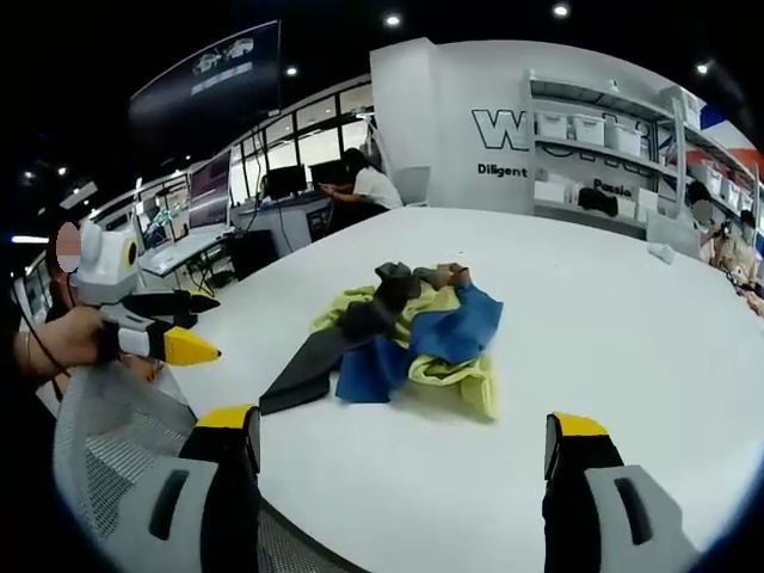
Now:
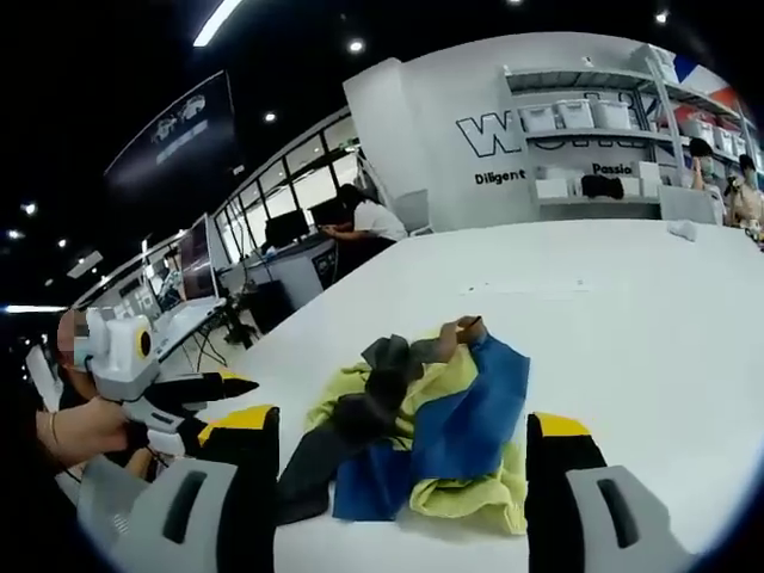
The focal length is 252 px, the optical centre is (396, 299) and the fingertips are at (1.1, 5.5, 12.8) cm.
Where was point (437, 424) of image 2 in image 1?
[430, 323]
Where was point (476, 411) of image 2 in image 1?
[459, 324]
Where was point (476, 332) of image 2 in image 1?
[463, 279]
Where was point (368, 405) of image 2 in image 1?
[376, 307]
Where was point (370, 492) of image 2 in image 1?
[370, 376]
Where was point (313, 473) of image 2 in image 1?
[316, 365]
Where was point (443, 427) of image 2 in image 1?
[435, 326]
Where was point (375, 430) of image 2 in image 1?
[379, 328]
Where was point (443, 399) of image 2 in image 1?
[434, 312]
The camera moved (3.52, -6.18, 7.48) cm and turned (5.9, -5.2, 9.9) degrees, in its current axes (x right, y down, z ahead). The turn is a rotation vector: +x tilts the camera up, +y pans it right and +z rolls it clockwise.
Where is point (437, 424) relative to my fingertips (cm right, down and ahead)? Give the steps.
Match in image 1: (430, 323)
Lens distortion: too large to triangulate
Depth ≈ 19.6 cm
Right of the camera ≈ 3.5 cm
Down from the camera ≈ 10.8 cm
Offset = (right, down, depth) - fingertips = (3.5, 10.8, 19.6) - (1.1, 5.5, 12.8) = (2.4, 5.3, 6.8) cm
Would closing now pinch that exact spot? no
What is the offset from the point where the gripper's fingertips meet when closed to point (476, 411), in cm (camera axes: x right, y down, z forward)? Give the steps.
Match in image 1: (459, 324)
Lens distortion: too large to triangulate
Depth ≈ 21.4 cm
Right of the camera ≈ 7.6 cm
Down from the camera ≈ 10.6 cm
Offset = (right, down, depth) - fingertips = (7.6, 10.6, 21.4) - (1.1, 5.5, 12.8) = (6.5, 5.1, 8.6) cm
Would closing now pinch that exact spot? no
